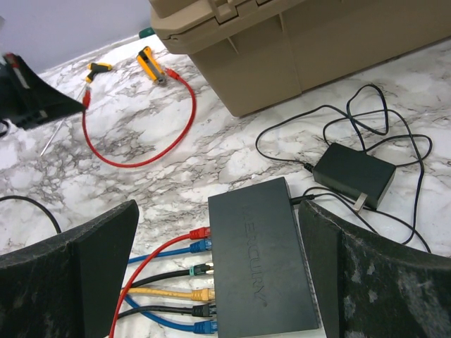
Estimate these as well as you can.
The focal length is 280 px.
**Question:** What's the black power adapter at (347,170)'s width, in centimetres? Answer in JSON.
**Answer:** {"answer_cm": 5.0}

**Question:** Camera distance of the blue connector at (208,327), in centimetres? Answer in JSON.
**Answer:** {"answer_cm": 29.1}

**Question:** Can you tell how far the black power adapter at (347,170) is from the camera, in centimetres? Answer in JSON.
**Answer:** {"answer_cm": 29.2}

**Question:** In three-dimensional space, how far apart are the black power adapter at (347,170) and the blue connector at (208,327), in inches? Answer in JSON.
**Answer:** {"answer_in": 8.7}

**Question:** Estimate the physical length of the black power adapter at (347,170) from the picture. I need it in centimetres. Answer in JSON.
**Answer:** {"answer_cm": 7.2}

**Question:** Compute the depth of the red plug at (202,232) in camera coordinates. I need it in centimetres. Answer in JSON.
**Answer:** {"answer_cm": 34.2}

